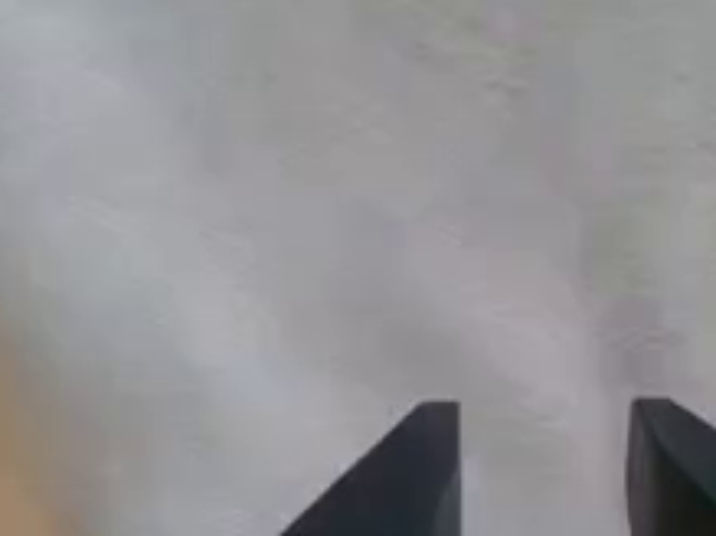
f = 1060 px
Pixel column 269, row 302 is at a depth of 15.1 centimeters.
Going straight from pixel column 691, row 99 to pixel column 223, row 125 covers 6.6 centimeters.
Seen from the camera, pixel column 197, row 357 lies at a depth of 15.2 centimeters.
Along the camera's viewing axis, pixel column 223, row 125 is 14.8 centimeters out.
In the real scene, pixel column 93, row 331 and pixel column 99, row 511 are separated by 2.6 centimeters, point to point.
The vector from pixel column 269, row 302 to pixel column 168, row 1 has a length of 4.3 centimeters.
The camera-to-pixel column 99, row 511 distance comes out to 15.5 centimeters.
